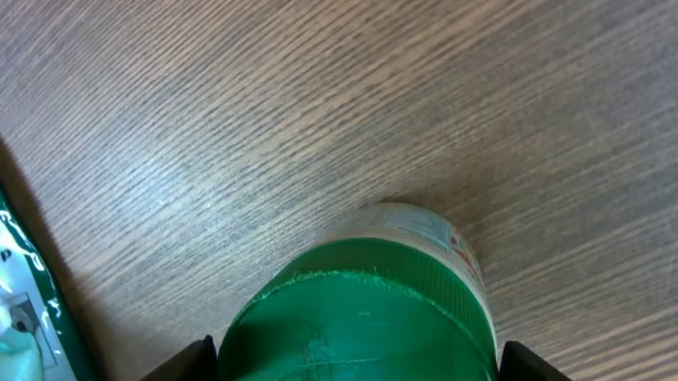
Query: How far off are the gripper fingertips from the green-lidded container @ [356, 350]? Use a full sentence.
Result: From the fingertips, the distance to the green-lidded container @ [356, 350] comes to 11 mm.
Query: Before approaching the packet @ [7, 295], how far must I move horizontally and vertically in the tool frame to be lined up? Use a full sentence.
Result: Aligning the claw with the packet @ [7, 295] in the gripper's own frame takes 172 mm to the left and 51 mm down.
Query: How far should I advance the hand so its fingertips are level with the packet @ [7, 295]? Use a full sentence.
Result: The remaining forward travel before the fingers are even with the packet @ [7, 295] is 93 mm.
